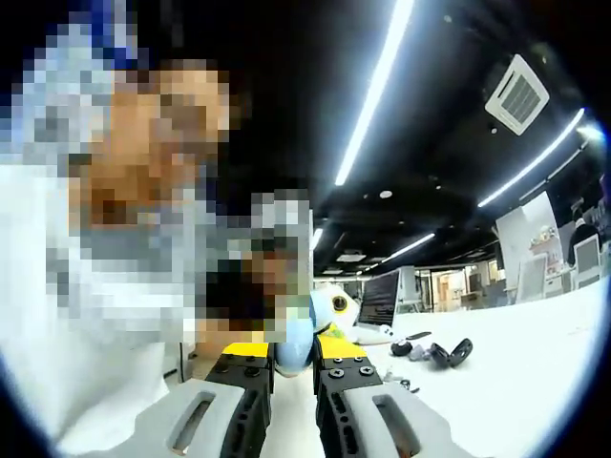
> is the spot at (382, 155) closer than 5 metres to the camera
True or false?
true
> is the spot at (398, 169) closer than 1 metre to the camera
True or false?
false
> is the spot at (377, 163) closer than 1 metre to the camera
True or false?
false
> is the spot at (337, 382) closer than 0.042 metres to the camera
True or false?
false
> is the spot at (454, 159) closer than 1 metre to the camera
True or false?
false
